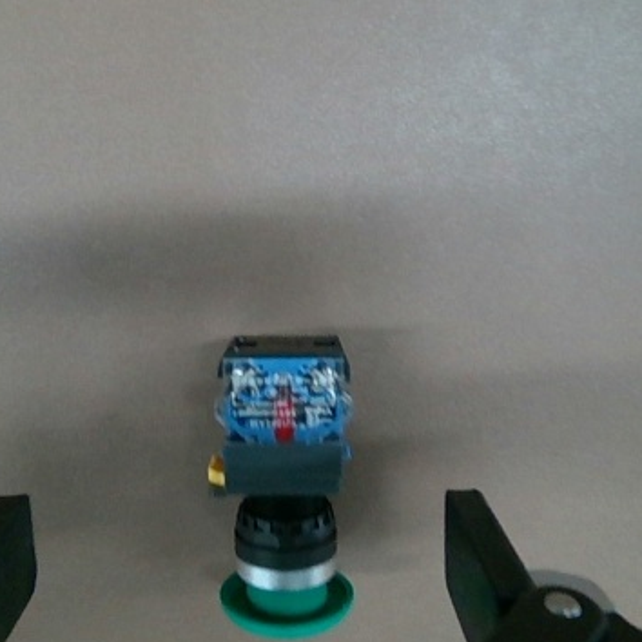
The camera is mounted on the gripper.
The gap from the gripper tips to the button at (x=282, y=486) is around 0.025 meters.
